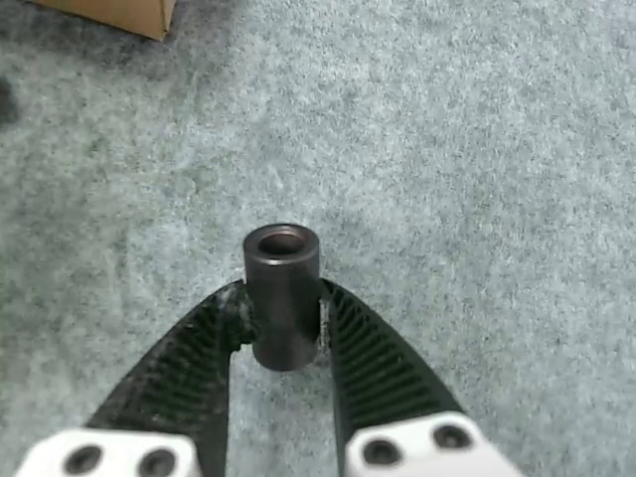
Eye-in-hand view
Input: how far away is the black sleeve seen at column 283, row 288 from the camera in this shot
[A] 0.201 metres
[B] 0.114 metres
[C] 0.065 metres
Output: [B]
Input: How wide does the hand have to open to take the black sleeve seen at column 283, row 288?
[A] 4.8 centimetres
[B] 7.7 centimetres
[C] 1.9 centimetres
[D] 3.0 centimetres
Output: [C]
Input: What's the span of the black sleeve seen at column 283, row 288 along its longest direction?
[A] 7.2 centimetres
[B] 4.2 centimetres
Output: [B]
